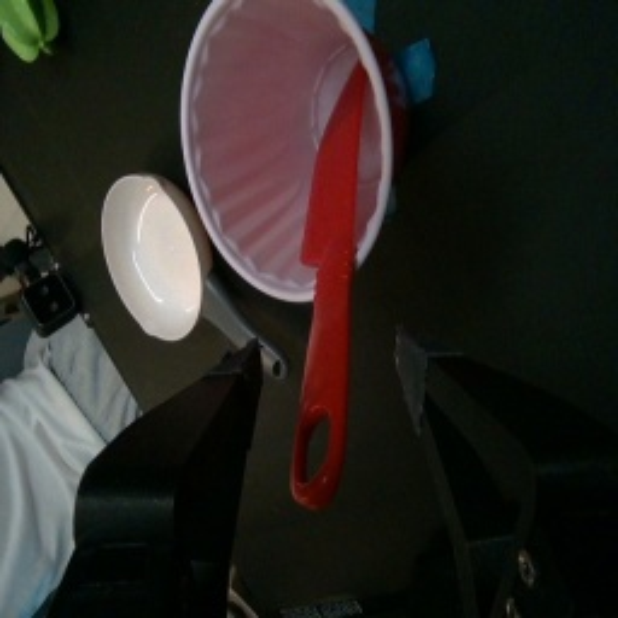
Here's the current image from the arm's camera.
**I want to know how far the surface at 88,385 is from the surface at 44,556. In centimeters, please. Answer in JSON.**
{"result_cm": 25.5}

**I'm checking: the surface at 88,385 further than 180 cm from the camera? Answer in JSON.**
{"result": false}

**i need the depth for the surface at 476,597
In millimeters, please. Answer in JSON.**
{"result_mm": 97}

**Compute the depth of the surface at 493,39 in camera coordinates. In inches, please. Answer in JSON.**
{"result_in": 7.8}

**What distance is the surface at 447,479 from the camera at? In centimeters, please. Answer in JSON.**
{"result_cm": 11.0}

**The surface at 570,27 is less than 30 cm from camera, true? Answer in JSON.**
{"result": true}

